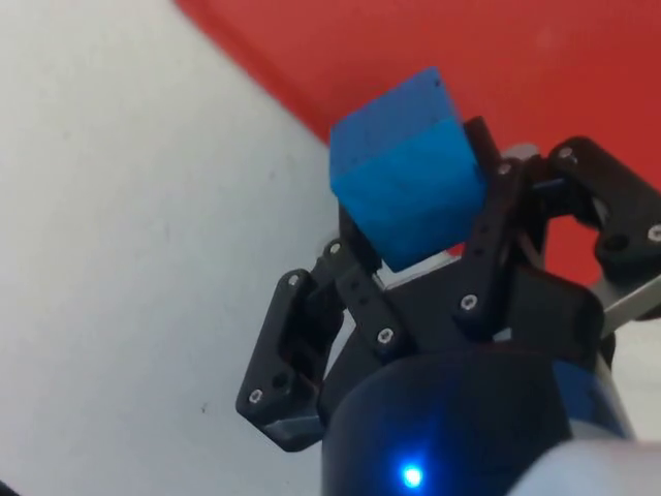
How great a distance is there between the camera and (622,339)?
1.541 ft

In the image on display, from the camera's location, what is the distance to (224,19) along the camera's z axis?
0.337 metres

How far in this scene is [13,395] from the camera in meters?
0.519

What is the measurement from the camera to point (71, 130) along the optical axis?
37.9cm

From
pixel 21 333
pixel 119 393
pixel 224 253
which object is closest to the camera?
pixel 224 253

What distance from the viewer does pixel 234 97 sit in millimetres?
365

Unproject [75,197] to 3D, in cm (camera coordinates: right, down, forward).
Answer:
(-16.5, -3.9, 40.7)

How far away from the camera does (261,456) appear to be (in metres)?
0.566

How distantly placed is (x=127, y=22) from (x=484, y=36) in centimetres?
19.2

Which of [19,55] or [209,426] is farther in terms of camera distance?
[209,426]

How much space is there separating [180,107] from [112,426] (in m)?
0.306

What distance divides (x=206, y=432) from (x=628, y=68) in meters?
0.422

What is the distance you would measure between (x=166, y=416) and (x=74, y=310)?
0.128m

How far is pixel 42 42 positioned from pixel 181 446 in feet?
1.162

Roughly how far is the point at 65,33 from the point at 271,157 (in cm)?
13.0

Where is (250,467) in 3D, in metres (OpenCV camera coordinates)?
(-0.075, 0.190, 0.575)

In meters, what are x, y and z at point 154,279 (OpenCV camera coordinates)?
(-0.126, 0.014, 0.446)

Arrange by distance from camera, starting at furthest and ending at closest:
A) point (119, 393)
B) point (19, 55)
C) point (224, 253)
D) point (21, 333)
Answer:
point (119, 393) → point (21, 333) → point (224, 253) → point (19, 55)

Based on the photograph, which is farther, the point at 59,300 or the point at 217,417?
the point at 217,417

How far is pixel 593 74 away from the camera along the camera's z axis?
1.149 feet

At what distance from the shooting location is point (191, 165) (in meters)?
0.392

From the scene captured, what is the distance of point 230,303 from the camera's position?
45.8cm
